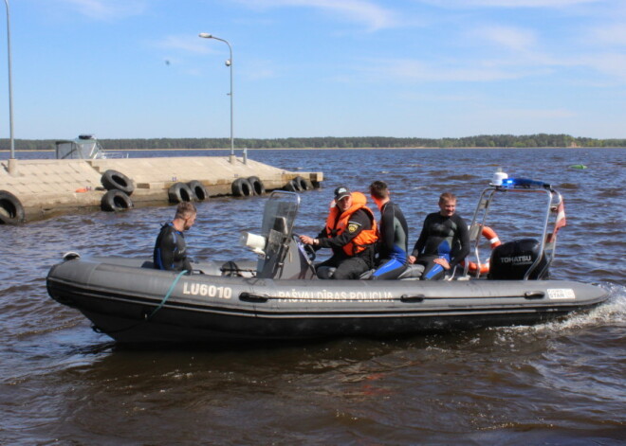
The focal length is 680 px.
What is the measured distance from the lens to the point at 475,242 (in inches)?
337

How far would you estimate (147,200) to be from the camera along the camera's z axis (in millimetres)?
20453

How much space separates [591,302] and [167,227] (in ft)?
14.9

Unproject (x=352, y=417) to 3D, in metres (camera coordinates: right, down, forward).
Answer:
(0.29, 1.43, 4.99)

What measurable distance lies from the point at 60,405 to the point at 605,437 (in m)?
3.99

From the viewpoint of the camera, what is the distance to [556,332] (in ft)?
23.2

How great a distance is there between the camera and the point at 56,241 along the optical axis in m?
12.8

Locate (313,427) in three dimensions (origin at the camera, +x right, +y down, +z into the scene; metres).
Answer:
(0.00, 1.46, 4.82)

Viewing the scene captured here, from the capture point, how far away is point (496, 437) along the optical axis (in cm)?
469

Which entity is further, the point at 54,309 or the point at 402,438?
the point at 54,309

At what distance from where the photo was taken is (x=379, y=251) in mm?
7059

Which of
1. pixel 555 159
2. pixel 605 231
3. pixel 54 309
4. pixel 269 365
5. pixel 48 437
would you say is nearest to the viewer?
pixel 48 437

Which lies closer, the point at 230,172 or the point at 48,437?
the point at 48,437

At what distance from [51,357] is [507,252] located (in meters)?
4.80

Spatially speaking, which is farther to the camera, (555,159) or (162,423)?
(555,159)

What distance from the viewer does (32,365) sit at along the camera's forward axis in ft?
20.0

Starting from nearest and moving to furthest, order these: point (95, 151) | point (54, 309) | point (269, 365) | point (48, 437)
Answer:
1. point (48, 437)
2. point (269, 365)
3. point (54, 309)
4. point (95, 151)

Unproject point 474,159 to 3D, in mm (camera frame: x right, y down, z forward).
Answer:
(17648, -6935, 74062)

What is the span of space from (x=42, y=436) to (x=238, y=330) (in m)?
1.98

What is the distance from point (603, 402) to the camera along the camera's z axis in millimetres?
5289

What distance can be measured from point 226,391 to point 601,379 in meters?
3.22

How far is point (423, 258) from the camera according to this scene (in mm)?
7320

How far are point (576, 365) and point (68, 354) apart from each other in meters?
4.74
